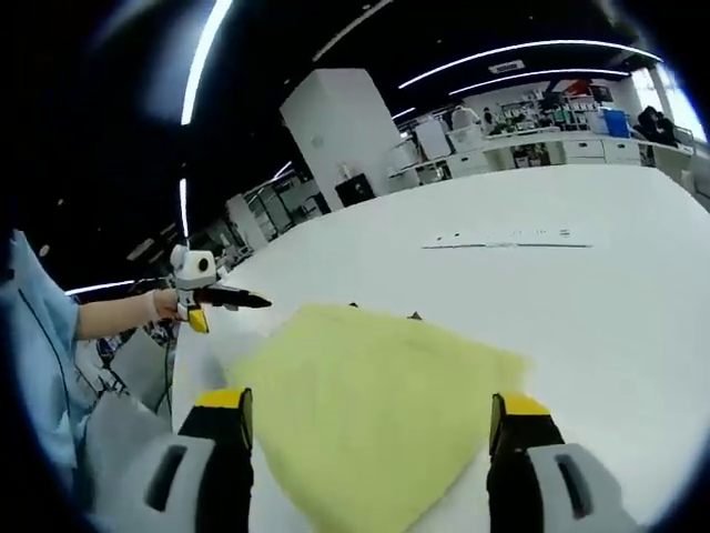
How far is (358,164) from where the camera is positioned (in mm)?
2553

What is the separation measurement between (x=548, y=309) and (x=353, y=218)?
0.89 m

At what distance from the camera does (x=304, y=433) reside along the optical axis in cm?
18.4

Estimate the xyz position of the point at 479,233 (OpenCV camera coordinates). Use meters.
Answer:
(0.196, -0.091, 0.374)

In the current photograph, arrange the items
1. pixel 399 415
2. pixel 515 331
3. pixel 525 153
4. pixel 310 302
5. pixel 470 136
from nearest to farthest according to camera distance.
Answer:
pixel 399 415
pixel 515 331
pixel 310 302
pixel 470 136
pixel 525 153

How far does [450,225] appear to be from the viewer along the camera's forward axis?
455mm

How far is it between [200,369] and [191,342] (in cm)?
27.4

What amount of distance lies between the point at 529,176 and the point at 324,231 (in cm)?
84.5

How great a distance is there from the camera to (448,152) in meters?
1.95

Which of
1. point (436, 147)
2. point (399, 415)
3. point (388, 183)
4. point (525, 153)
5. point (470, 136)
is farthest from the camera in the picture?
point (525, 153)

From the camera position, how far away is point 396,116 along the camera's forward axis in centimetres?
464.4

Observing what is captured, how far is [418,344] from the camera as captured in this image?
8.86 inches

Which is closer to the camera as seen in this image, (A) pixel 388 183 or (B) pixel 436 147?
(B) pixel 436 147

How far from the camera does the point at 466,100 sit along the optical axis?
4112 mm

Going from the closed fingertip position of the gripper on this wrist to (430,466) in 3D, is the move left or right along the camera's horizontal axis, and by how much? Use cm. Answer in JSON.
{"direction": "right", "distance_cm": 3.0}

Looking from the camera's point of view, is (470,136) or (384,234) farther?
(470,136)

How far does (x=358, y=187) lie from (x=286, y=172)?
3721 mm

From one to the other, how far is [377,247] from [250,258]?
1.34 metres

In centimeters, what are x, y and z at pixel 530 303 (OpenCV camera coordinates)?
(16.8, 1.9, 20.1)

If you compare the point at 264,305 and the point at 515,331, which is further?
the point at 264,305

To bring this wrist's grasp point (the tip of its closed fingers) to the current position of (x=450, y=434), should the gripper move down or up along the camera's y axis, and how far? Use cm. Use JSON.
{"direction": "down", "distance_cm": 4.9}

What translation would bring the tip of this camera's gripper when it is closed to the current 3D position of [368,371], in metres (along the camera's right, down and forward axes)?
(-0.011, 0.031, 0.096)

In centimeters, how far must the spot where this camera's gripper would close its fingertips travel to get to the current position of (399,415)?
6.3

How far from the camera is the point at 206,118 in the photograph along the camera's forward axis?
2068mm

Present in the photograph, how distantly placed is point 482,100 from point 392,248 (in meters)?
6.30

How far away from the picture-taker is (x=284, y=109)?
2534 millimetres

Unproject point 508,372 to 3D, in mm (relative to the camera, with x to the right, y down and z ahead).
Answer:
(111, 69, 153)
